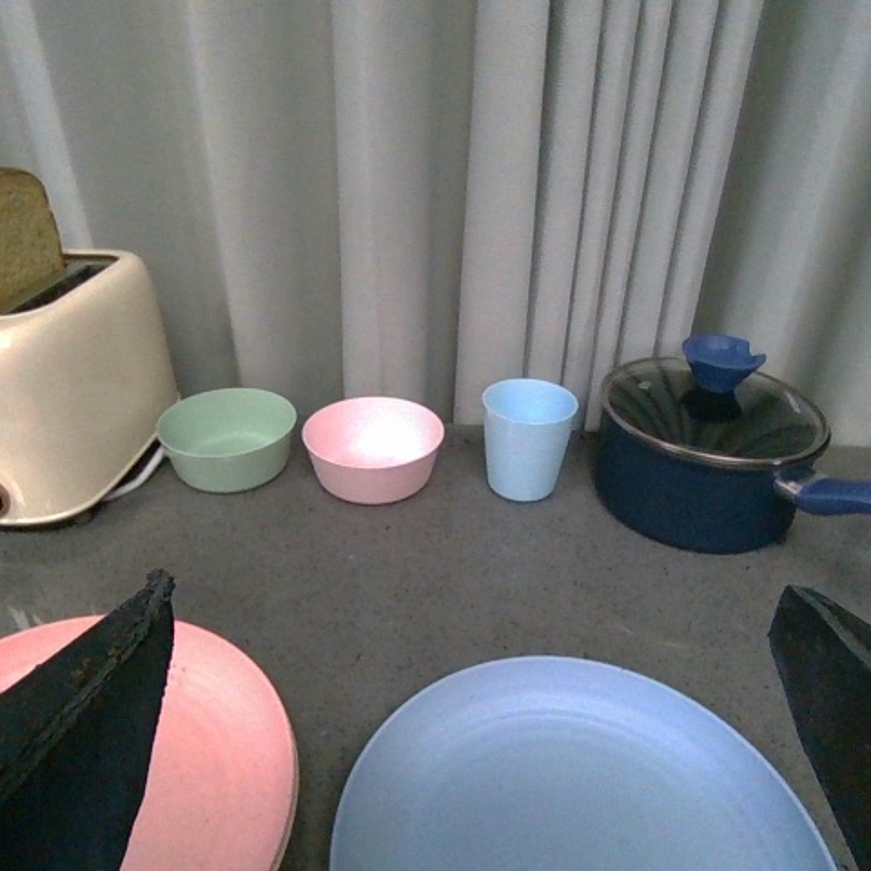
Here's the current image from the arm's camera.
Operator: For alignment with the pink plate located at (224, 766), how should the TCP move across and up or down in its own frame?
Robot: Left 0.105m / down 0.264m
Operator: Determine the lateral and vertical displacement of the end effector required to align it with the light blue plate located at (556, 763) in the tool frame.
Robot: Right 0.070m / down 0.270m
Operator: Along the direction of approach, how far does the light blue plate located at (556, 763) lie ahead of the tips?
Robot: About 0.172m
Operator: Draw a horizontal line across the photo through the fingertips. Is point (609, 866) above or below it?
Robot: Below
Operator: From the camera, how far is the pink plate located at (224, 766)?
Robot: About 0.375m
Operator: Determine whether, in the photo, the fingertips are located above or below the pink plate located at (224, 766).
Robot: Above
